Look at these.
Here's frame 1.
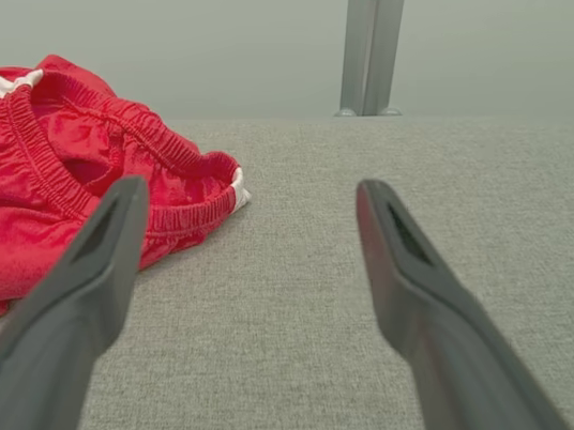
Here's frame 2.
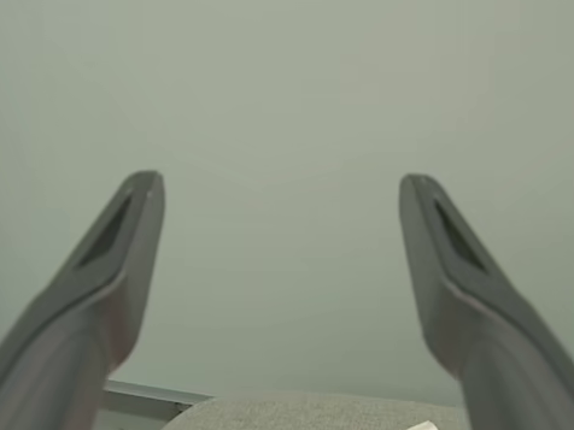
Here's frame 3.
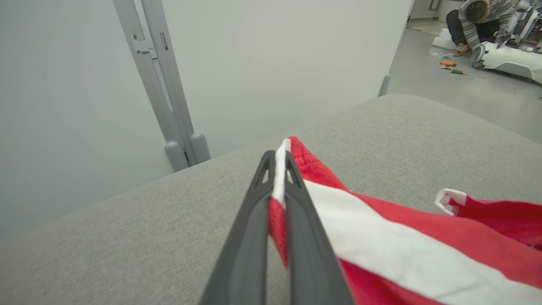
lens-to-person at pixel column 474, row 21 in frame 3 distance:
200.6 cm
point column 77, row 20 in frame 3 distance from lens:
34.3 cm
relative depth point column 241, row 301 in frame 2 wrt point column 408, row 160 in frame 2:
13.3 cm
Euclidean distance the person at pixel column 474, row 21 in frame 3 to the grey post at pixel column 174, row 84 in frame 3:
299.8 cm
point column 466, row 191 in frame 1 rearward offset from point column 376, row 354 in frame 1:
11.4 cm
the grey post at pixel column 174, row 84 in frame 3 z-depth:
49.2 cm
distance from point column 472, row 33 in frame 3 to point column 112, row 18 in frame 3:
306.7 cm
